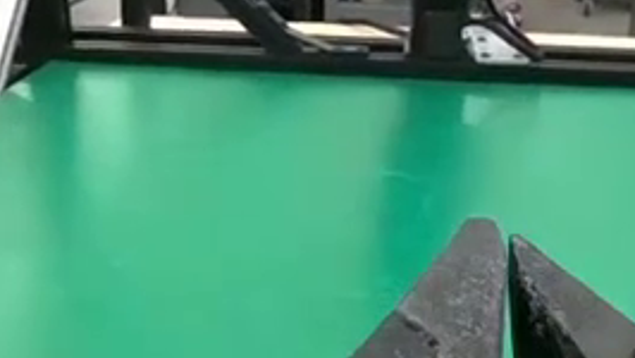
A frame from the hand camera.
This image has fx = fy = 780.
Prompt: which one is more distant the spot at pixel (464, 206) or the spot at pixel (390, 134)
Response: the spot at pixel (390, 134)

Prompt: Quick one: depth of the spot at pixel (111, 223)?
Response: 45.4 centimeters

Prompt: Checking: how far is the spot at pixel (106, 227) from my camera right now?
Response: 44.8 centimeters

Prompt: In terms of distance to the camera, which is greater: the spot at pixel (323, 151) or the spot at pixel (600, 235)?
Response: the spot at pixel (323, 151)

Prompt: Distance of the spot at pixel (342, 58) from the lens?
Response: 67.1 centimeters

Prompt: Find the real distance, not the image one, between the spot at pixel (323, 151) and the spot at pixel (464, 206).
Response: 11.6 centimeters

